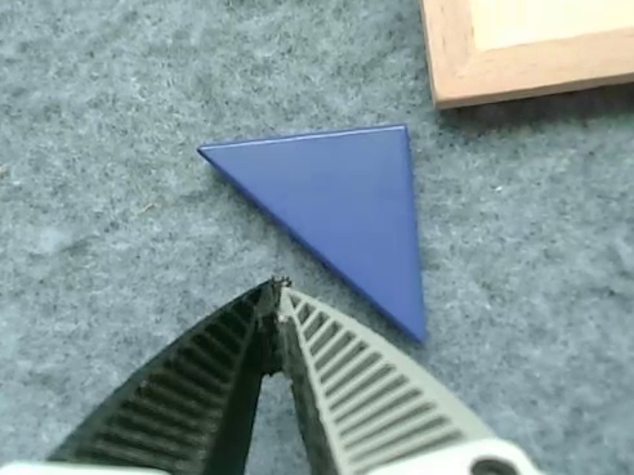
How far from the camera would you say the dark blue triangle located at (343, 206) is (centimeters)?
12.2 centimeters
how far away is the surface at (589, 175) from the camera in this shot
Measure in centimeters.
12.4 centimeters
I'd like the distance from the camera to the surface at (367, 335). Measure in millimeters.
105 millimeters
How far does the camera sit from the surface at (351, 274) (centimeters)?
12.2 centimeters
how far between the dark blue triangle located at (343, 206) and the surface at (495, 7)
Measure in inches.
2.1 inches
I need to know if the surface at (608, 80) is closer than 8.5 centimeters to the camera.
no
